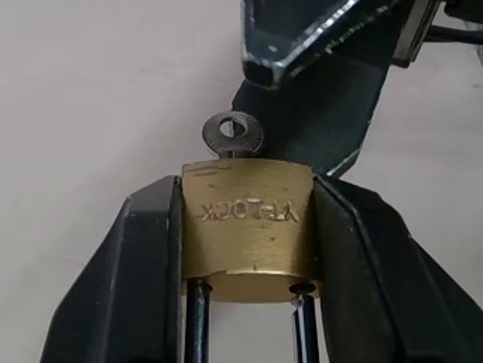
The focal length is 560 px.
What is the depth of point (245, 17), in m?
0.07
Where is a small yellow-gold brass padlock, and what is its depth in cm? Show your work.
Position in the image: (249, 213)
Edge pixels: (252, 158), (252, 301)
Size in the image = 301 - 158 = 143 px
Real size ≈ 2.5 cm
Depth = focal length · real size / size in the image = 560 · 2.5 / 143 = 9.8 cm
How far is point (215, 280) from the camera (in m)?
0.09
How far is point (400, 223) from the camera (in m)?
0.08
